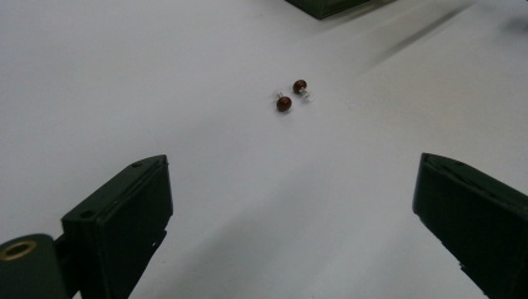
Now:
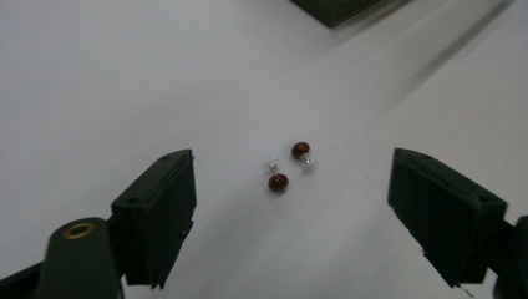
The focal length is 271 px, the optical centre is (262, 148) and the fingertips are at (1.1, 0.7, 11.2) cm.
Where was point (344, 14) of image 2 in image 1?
[330, 11]
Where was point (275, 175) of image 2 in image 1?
[282, 97]
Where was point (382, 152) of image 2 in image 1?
[362, 95]
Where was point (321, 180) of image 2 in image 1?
[317, 107]
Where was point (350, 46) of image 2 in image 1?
[333, 32]
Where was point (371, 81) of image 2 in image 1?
[351, 53]
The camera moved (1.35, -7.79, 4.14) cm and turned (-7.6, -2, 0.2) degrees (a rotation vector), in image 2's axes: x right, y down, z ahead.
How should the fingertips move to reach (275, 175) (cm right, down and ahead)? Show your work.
In image 1: (282, 97)
Lens distortion: small
Without the rotation = (282, 97) rotated by (7.6, 2, -0.2) degrees = (292, 58)
Parallax in y = 58 - 175 = -117 px
Pixels from centre = 58 - 148 = -90 px
Depth = (focal length · move down - pixels from centre · move ahead) / parallax = (271 · (-7.79) - (-90) · 4.14) / (-117) = (-2111.09 - (-372.6)) / (-117) = -1738.49 / (-117) = 14.9 cm
Right of the camera = (x - centre x) · depth / focal length = (275 - 262) · 14.9 / 271 = 0.7 cm
Down from the camera = (y - centre y) · depth / focal length = (175 - 148) · 14.9 / 271 = 1.5 cm
Offset = (right, down, depth) - fingertips = (0.7, 1.5, 14.9) - (1.1, 0.7, 11.2) = (-0.4, 0.8, 3.7) cm
Between the fingers? no
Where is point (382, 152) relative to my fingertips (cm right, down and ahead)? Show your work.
In image 1: (362, 95)
Lens distortion: small
Without the rotation = (362, 95) rotated by (7.6, 2, -0.2) degrees = (377, 55)
Parallax in y = 55 - 152 = -97 px
Pixels from centre = 55 - 148 = -93 px
Depth = (focal length · move down - pixels from centre · move ahead) / parallax = (271 · (-7.79) - (-93) · 4.14) / (-97) = (-2111.09 - (-385.02)) / (-97) = -1726.07 / (-97) = 17.8 cm
Right of the camera = (x - centre x) · depth / focal length = (382 - 262) · 17.8 / 271 = 7.9 cm
Down from the camera = (y - centre y) · depth / focal length = (152 - 148) · 17.8 / 271 = 0.3 cm
Offset = (right, down, depth) - fingertips = (7.9, 0.3, 17.8) - (1.1, 0.7, 11.2) = (6.8, -0.4, 6.6) cm
Between the fingers? no
